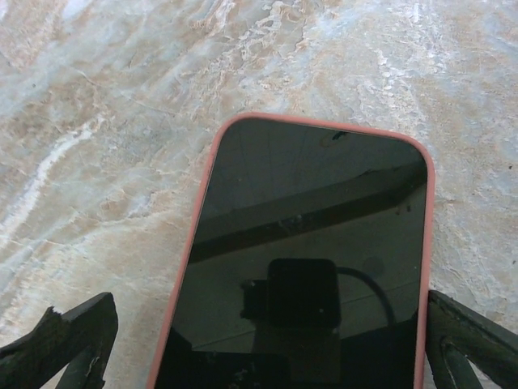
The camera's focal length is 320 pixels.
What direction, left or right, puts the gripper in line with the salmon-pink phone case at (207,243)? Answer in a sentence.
The salmon-pink phone case at (207,243) lies to the gripper's left.
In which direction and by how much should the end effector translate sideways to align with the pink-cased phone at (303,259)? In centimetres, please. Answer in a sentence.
Compared with the fingertips, the pink-cased phone at (303,259) sits off to the side by 1.1 cm to the right.
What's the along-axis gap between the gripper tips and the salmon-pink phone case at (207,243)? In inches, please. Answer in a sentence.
The along-axis distance from the fingertips to the salmon-pink phone case at (207,243) works out to 0.6 in.
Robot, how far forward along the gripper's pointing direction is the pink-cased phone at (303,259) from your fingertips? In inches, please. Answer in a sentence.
For the fingertips to be even with the pink-cased phone at (303,259), the arm must advance 0.3 in.
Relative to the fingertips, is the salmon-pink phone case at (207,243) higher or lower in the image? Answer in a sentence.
In the image, the salmon-pink phone case at (207,243) appears higher than the fingertips.
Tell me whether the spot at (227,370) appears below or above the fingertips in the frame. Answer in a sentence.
In the frame, the spot at (227,370) is below the fingertips.
